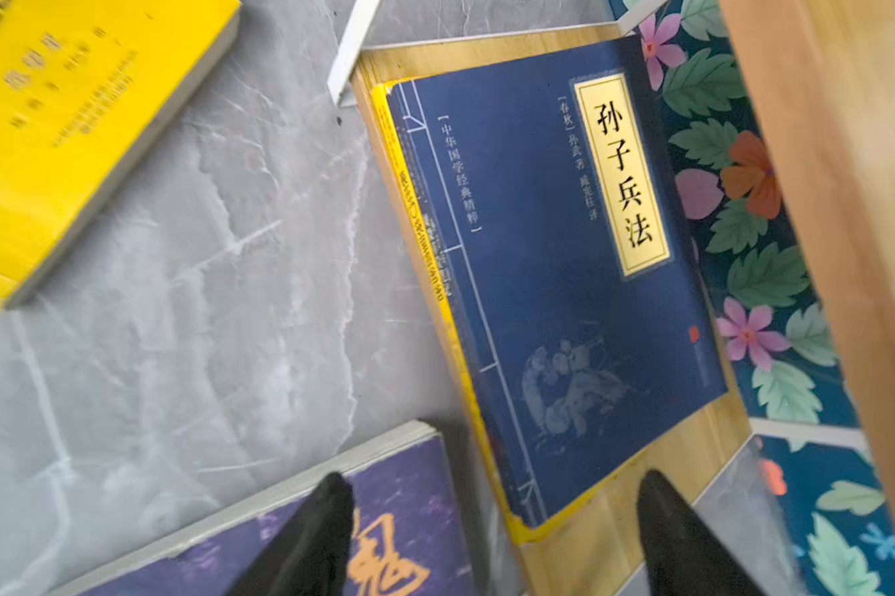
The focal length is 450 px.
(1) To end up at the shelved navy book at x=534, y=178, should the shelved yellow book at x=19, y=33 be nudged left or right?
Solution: right
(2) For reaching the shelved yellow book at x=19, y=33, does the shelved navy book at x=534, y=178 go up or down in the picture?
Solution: up
